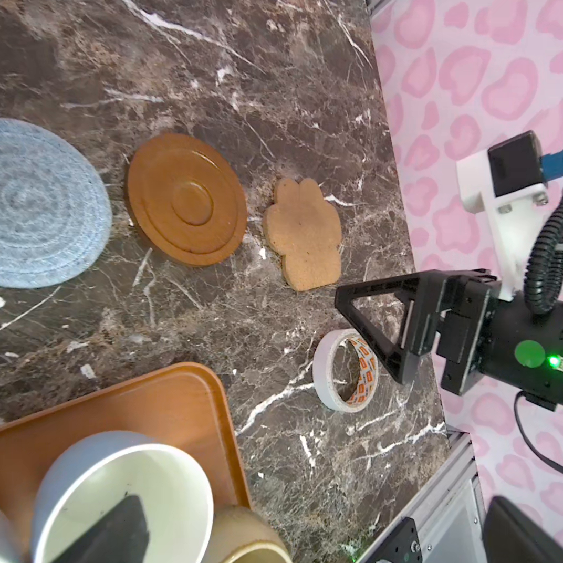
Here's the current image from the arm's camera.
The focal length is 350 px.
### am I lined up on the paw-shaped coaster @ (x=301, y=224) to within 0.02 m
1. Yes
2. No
1

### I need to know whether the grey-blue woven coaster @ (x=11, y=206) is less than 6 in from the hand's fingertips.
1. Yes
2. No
2

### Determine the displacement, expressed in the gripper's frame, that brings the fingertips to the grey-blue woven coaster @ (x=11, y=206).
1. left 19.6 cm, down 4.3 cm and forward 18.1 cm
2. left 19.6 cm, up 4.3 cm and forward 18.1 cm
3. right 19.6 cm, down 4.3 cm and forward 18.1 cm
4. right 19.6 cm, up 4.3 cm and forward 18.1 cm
2

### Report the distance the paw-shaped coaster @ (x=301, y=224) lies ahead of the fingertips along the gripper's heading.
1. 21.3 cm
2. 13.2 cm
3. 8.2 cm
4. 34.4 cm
4

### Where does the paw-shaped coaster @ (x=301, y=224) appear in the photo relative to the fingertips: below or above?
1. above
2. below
1

